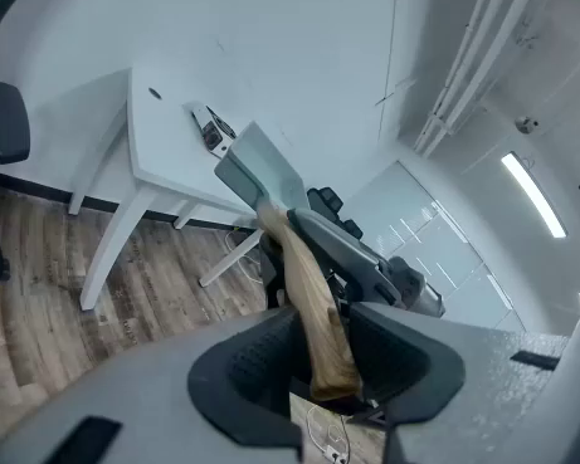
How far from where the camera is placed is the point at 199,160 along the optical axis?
60.3cm

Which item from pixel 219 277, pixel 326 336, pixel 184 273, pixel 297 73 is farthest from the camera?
pixel 219 277

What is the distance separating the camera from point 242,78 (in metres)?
0.794

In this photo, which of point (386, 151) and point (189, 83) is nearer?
point (189, 83)

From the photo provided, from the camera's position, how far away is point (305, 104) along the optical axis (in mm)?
1171

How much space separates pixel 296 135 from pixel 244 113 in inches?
20.94

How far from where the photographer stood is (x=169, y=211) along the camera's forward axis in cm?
134.6

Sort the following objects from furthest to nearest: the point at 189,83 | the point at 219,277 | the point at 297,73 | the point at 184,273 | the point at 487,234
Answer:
the point at 487,234 > the point at 219,277 > the point at 184,273 > the point at 297,73 > the point at 189,83

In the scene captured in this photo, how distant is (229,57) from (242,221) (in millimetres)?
1632

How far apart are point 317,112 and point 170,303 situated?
164.6 centimetres

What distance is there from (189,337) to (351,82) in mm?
1698

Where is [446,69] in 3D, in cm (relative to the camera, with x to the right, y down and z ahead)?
(202.8, -218.7, 147.9)

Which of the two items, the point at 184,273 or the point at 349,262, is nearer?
the point at 349,262

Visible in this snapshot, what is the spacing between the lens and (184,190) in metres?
0.446

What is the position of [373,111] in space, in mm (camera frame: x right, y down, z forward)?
(852, -1286, 1649)

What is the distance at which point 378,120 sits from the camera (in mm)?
1856

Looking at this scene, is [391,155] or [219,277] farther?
[391,155]

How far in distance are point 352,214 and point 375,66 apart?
224.6 centimetres

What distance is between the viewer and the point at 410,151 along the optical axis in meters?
2.607

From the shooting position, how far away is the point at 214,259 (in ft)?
5.319

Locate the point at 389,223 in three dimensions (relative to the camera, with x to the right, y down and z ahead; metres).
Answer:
(1.592, -0.124, 2.787)

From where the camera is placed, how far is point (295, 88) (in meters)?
1.006

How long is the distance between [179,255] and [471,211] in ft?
12.415
